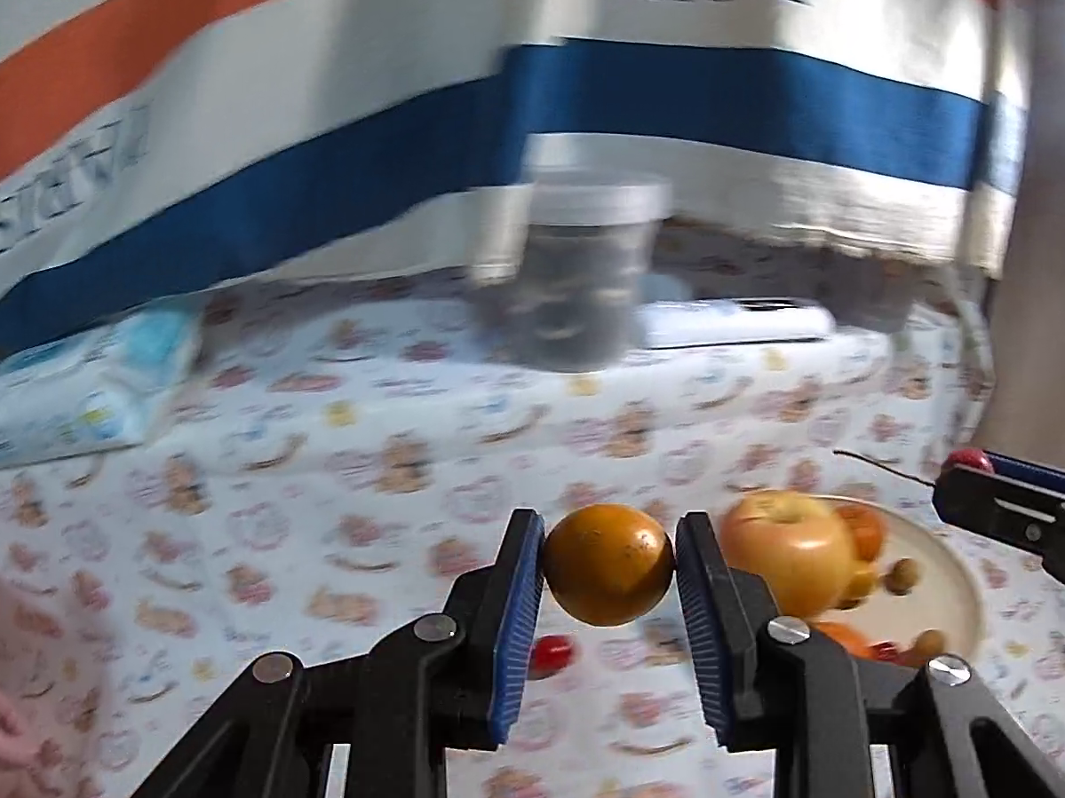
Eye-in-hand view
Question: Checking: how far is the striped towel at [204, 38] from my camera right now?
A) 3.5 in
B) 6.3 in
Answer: B) 6.3 in

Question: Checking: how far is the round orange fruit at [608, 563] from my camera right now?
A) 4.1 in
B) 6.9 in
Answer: A) 4.1 in

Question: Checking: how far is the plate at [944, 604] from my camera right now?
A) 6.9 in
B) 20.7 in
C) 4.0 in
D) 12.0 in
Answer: D) 12.0 in

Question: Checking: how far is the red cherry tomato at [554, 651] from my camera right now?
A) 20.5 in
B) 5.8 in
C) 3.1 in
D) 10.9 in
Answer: D) 10.9 in

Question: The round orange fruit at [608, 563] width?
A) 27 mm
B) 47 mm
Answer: A) 27 mm

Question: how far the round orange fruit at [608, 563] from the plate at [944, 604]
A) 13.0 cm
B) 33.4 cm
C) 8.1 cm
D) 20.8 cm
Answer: B) 33.4 cm

